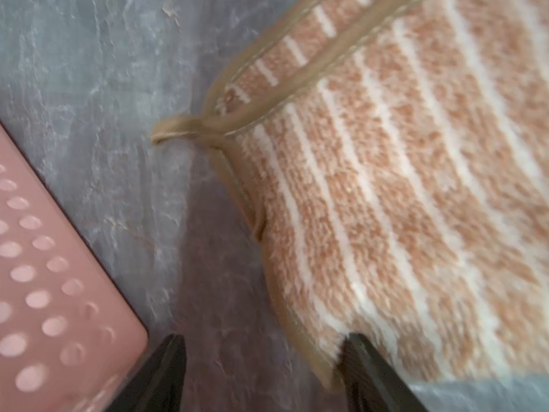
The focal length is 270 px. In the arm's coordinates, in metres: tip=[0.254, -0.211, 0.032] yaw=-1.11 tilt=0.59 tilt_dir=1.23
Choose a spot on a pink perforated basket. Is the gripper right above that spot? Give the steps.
Pink perforated basket: pixel (4, 271)
Where the gripper would land: (279, 325)
Gap right in the image: about -0.116 m
Gap up in the image: about 0.016 m
Image right, in the arm's axes = (cos(yaw), sin(yaw)) = (cos(-1.11), sin(-1.11)) = (0.445, -0.896)
Image up, in the arm's axes = (-sin(yaw), cos(yaw)) = (0.896, 0.445)
Move = gap right * image right + gap up * image up = -0.116 * (0.445, -0.896) + 0.016 * (0.896, 0.445) = (-0.037, 0.111) m
New position = tip + move = (0.254, -0.211) + (-0.037, 0.111) = (0.217, -0.100) m
Distance to move = sqrt((-0.037)^2 + 0.111^2) = 0.117 m
Lined up (within 0.02 m)? 0.117 >= 0.02, so no
